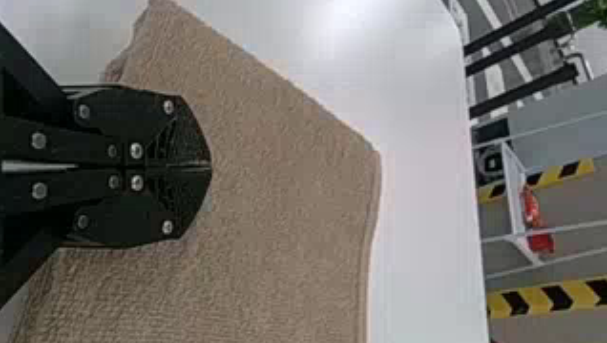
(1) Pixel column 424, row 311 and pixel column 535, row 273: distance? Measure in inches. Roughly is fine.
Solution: 71 in
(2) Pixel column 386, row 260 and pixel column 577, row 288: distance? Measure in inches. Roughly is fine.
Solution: 71 in
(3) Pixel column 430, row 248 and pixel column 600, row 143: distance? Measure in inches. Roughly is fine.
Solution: 82 in
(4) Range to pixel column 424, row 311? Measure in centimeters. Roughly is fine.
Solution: 35 cm
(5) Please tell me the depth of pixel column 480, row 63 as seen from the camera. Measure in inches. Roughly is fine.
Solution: 84 in
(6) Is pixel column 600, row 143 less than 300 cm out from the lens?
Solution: yep
